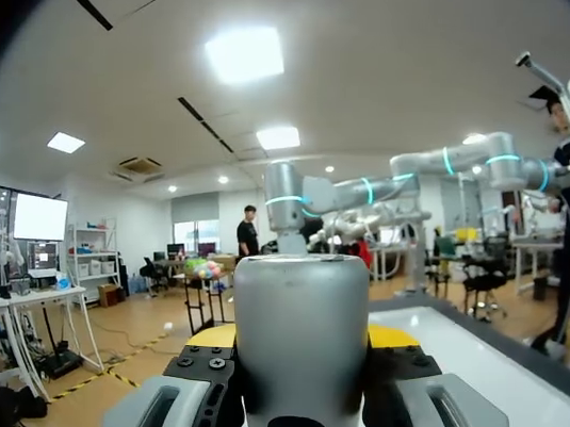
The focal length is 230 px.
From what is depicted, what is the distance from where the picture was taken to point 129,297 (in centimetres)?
376.9

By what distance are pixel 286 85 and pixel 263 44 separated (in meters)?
0.710

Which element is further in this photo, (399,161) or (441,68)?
(441,68)

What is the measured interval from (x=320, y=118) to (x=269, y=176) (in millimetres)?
2607

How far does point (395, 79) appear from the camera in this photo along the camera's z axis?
1.917 meters

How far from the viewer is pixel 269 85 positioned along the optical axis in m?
2.127

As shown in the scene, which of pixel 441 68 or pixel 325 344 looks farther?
pixel 441 68

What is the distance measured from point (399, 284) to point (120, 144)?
5.160 m

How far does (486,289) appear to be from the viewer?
1525 mm

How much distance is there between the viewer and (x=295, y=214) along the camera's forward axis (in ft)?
1.928

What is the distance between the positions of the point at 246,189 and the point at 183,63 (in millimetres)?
3803

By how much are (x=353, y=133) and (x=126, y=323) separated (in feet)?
14.614

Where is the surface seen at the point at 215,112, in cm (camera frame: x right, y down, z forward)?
(-87.0, -124.9, 250.1)

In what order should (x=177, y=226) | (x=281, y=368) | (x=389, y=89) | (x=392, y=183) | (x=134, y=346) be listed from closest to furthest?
(x=281, y=368) < (x=392, y=183) < (x=134, y=346) < (x=389, y=89) < (x=177, y=226)

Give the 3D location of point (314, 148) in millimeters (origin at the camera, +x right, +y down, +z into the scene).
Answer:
(509, -1153, 3853)

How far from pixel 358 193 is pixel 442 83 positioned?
7.664 ft

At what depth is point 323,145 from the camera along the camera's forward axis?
12.241ft

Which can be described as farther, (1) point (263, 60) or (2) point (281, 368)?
(1) point (263, 60)

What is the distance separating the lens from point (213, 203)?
5.325m

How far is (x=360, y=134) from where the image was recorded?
3.295 m

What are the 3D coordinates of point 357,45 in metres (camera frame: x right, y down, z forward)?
(0.587, -1.511, 1.513)

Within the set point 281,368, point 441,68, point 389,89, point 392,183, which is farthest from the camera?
point 389,89

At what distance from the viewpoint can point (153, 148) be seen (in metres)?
3.067
